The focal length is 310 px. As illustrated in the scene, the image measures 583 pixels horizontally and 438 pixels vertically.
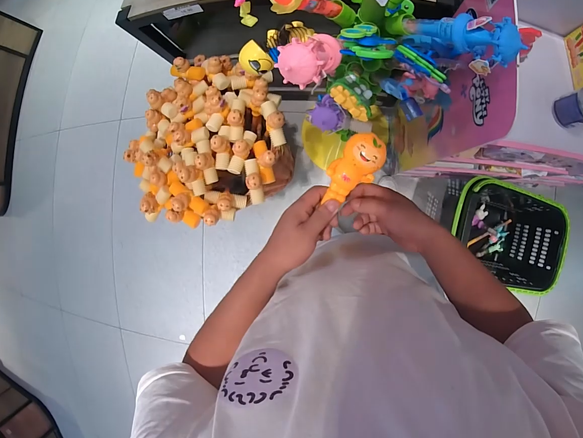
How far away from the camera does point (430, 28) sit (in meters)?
0.327

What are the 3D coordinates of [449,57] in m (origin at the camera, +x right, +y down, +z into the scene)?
(0.233, -0.260, 0.392)

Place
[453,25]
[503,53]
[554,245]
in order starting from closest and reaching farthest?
[503,53] → [453,25] → [554,245]

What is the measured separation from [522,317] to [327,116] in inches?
17.99

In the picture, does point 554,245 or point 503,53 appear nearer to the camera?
point 503,53

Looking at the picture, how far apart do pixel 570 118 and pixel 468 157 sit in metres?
0.300

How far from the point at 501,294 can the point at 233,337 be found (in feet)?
1.195

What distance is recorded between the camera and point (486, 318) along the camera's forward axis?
0.316 meters

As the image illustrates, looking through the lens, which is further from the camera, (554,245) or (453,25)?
(554,245)

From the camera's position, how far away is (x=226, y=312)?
405mm

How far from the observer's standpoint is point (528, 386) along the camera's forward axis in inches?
6.56

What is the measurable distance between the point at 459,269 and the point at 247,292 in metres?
0.287

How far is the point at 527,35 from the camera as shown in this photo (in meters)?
0.336

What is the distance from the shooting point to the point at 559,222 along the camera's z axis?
2.819 ft

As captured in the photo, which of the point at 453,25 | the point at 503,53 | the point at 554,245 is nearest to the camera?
the point at 503,53

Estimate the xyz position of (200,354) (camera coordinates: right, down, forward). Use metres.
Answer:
(-0.126, 0.175, 0.374)

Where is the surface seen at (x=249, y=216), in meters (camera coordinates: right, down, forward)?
(-0.185, -0.011, 1.372)

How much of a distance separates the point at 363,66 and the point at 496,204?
3.552 feet

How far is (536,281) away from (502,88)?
956mm

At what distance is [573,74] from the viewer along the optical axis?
1.258 ft

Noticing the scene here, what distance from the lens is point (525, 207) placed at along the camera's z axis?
3.420 ft

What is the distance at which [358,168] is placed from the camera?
0.385m
